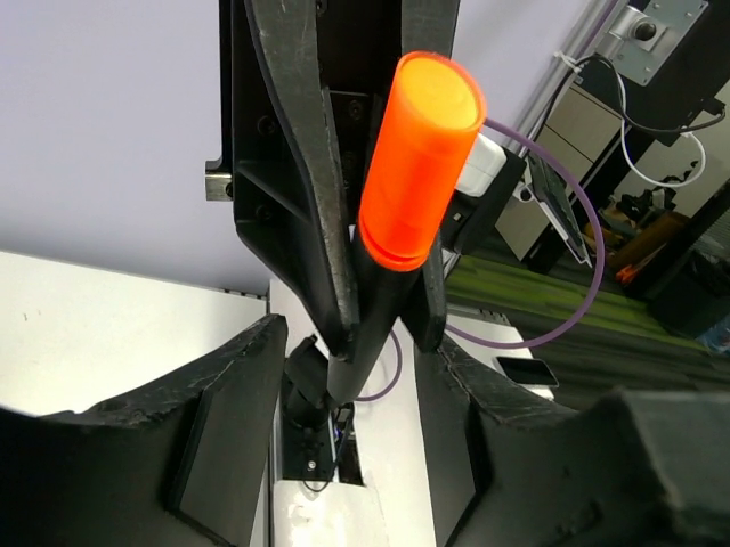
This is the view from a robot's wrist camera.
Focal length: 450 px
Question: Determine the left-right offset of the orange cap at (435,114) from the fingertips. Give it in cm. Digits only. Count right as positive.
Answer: +1.8

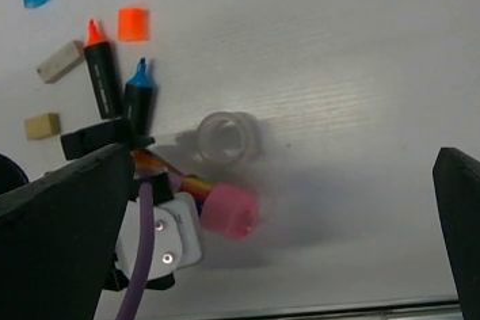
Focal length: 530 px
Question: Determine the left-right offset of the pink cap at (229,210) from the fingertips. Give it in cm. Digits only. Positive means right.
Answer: -5.3

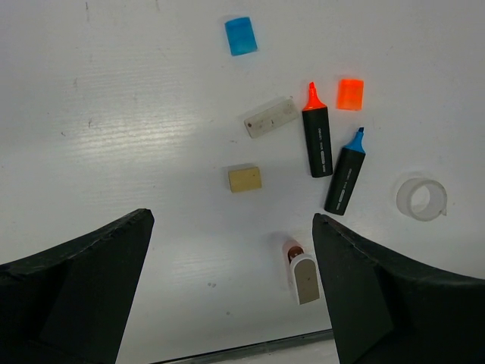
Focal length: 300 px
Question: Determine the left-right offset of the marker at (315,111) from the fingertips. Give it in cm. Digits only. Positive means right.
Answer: +8.0

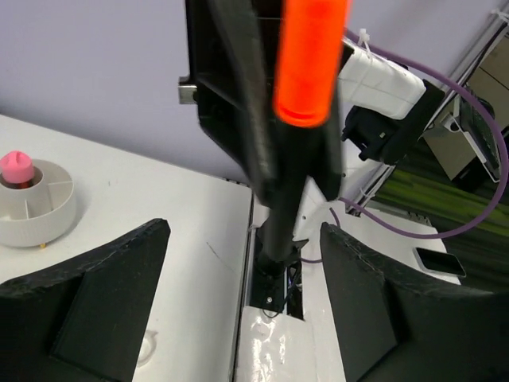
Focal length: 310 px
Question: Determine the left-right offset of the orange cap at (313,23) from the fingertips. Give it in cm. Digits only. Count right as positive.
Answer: +2.0

